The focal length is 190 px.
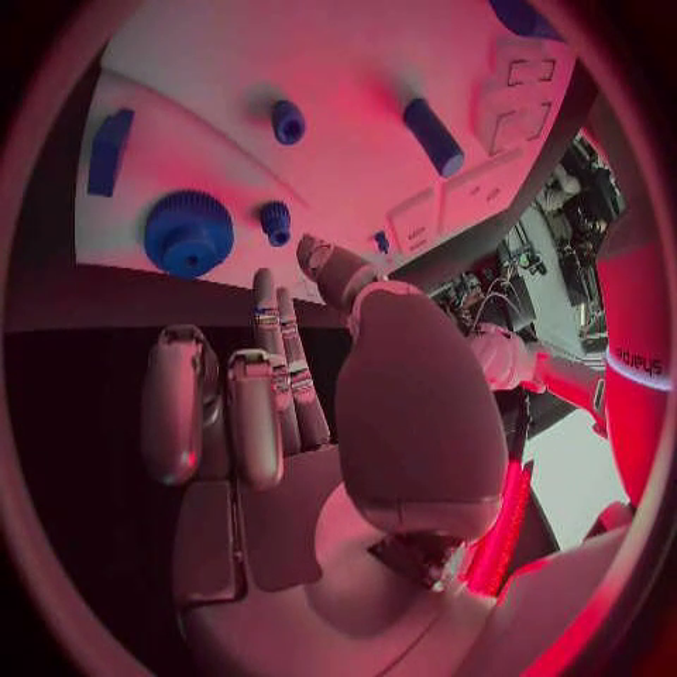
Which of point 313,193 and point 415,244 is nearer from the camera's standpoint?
point 313,193

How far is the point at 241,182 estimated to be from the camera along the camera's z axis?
9.4 cm

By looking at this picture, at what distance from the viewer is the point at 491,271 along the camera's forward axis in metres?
0.546

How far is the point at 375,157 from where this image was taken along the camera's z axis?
4.04 inches

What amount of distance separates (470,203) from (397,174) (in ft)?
0.471

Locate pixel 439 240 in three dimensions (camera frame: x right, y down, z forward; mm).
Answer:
(172, -128, 266)

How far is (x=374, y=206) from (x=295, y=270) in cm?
10.4

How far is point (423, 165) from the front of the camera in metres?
0.119

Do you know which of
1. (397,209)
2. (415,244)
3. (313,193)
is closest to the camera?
(313,193)

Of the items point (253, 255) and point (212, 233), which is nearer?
point (212, 233)

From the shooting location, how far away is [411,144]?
9.6 cm

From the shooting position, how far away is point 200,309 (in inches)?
8.17

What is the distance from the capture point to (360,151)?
0.096 metres

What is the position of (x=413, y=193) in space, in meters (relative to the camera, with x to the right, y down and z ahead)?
(0.078, -0.112, 0.154)

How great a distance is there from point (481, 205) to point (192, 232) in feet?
1.053

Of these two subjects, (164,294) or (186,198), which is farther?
(164,294)

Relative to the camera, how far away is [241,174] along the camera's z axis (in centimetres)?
8.9

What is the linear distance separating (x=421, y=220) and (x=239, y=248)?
0.194 meters

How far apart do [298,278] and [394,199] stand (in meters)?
0.134

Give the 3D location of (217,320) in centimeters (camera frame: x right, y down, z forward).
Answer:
(-17.3, -2.2, 25.5)

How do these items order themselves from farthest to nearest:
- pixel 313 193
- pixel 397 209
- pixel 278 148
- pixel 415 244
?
pixel 415 244 → pixel 397 209 → pixel 313 193 → pixel 278 148

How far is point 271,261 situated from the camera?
0.181 meters

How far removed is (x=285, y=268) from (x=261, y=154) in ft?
0.426
